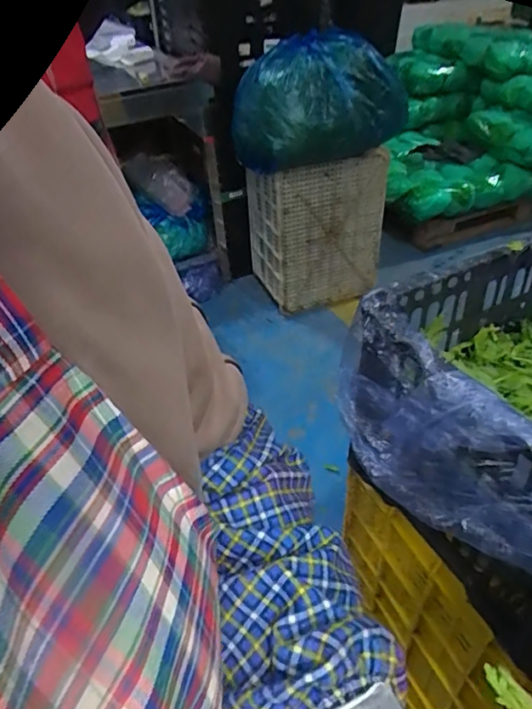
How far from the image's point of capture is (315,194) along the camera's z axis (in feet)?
5.362

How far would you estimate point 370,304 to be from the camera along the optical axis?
0.565 meters

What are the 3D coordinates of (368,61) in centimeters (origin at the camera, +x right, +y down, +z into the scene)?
(30.0, -85.9, 153.6)

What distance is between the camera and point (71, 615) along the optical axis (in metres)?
0.162

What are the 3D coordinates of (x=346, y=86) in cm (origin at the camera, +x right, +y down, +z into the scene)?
(23.3, -77.7, 151.7)

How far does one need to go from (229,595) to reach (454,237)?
203.0cm

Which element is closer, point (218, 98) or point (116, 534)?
point (116, 534)

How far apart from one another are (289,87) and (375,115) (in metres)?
0.268

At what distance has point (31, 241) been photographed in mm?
184

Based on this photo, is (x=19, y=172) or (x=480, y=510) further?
(x=480, y=510)

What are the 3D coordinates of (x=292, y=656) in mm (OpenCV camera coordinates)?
(12, 139, 240)

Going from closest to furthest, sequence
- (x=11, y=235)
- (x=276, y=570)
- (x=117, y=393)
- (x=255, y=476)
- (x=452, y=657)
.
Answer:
(x=11, y=235)
(x=117, y=393)
(x=276, y=570)
(x=255, y=476)
(x=452, y=657)

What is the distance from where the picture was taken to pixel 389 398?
1.926ft

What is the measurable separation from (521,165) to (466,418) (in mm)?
2133

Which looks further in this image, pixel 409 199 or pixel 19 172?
pixel 409 199

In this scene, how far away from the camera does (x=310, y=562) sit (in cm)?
28.1

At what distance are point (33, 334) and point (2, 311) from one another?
12 mm

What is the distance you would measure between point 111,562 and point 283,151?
1.564 meters

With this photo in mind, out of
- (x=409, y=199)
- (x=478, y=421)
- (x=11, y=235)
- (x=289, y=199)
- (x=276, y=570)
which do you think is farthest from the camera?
(x=409, y=199)

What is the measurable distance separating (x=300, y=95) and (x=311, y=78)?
67 mm

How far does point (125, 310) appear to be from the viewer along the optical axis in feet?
0.678

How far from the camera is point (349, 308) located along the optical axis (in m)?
1.770

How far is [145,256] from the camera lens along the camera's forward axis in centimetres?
21.4
